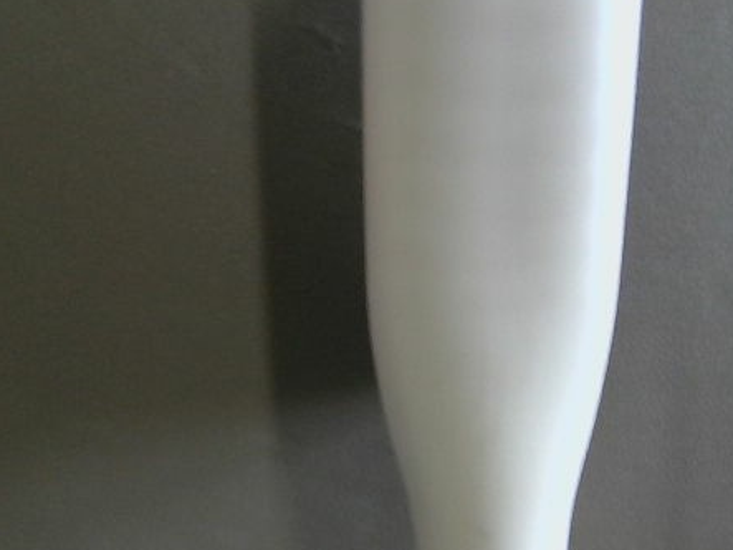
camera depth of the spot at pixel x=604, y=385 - 17.6 centimeters
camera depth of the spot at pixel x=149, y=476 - 17.7 centimeters
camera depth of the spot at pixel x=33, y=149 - 17.2 centimeters
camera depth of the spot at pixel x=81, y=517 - 17.7 centimeters
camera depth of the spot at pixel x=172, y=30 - 17.0 centimeters
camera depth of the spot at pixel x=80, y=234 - 17.3 centimeters
